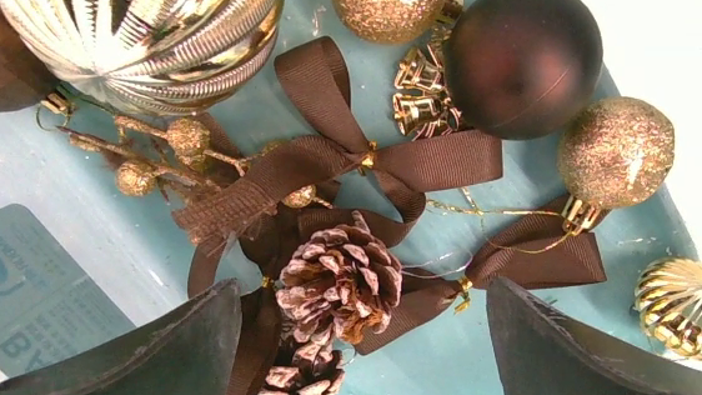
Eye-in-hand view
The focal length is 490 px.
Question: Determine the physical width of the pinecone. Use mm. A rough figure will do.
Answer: Approximately 43 mm.

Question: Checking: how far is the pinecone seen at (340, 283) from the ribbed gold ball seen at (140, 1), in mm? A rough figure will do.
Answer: Best guess: 99 mm.

